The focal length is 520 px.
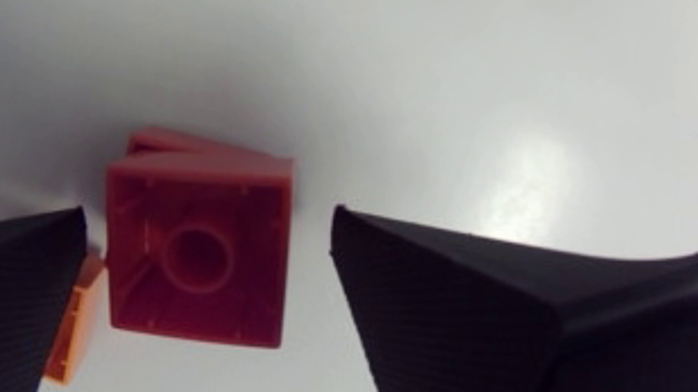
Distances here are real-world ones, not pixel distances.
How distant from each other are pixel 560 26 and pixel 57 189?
0.477 ft

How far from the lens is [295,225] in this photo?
133 millimetres

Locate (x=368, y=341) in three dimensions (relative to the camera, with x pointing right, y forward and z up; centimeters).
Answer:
(0.5, 10.4, -3.0)

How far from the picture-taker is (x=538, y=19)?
13.2 centimetres

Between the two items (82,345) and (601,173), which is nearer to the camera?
(82,345)

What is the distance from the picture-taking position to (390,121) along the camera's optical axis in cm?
13.0

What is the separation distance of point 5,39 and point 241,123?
0.219 feet

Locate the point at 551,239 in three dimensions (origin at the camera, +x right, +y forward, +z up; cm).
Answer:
(6.2, 14.9, -1.5)

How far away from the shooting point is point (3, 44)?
107mm

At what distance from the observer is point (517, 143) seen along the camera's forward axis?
0.139 metres

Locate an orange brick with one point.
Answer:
[71, 329]

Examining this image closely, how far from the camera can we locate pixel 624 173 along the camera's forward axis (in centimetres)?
15.0

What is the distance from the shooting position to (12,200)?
0.118 metres

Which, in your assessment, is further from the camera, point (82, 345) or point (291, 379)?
point (291, 379)

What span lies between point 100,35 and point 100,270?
0.061m

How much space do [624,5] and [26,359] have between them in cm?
17.8

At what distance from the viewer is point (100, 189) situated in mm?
122

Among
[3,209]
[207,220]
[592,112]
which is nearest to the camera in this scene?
[207,220]
